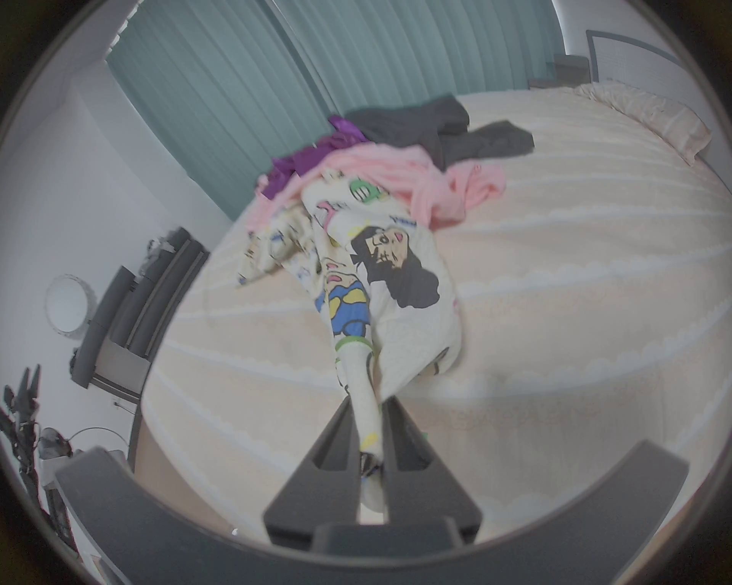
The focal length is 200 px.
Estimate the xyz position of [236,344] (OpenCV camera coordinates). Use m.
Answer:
(-0.168, 0.068, 0.224)

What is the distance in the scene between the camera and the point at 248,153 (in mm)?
1322

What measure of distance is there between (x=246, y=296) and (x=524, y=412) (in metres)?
0.346

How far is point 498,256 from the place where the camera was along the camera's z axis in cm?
14.9

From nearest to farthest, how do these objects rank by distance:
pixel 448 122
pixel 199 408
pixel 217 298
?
1. pixel 199 408
2. pixel 448 122
3. pixel 217 298

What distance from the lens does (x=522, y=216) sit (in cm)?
15.9

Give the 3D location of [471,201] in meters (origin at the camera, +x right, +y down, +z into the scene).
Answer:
(0.120, -0.103, 0.195)

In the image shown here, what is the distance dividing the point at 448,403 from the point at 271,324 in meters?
0.198

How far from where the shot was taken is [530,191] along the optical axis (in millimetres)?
171

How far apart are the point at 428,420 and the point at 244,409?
0.176 meters

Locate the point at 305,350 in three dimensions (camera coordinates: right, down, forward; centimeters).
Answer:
(-5.6, 5.4, 17.6)

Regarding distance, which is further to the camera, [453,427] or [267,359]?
[267,359]

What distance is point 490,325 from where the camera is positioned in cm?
12.3

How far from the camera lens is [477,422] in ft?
0.310

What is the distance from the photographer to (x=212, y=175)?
1444 millimetres

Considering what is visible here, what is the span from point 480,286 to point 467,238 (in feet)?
0.191

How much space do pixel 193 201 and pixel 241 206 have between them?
514mm

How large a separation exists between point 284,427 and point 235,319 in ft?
0.619

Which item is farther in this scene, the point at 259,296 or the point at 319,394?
the point at 259,296

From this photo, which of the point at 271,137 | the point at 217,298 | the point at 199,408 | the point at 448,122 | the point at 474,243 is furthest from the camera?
the point at 271,137

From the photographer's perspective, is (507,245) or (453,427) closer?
(453,427)

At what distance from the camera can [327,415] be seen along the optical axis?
0.133 m

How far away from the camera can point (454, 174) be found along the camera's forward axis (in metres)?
0.198
